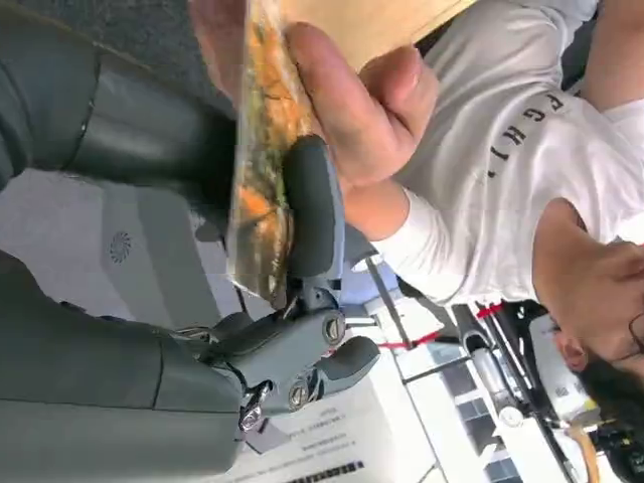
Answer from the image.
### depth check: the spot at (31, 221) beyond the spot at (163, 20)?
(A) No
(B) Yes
B

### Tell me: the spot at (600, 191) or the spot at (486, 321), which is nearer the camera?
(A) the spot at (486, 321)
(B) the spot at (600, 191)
B

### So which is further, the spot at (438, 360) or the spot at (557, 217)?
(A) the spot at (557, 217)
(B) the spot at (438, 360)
B

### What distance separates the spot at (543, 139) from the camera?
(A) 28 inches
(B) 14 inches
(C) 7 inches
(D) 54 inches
A

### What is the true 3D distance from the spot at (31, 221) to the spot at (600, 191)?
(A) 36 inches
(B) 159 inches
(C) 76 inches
C

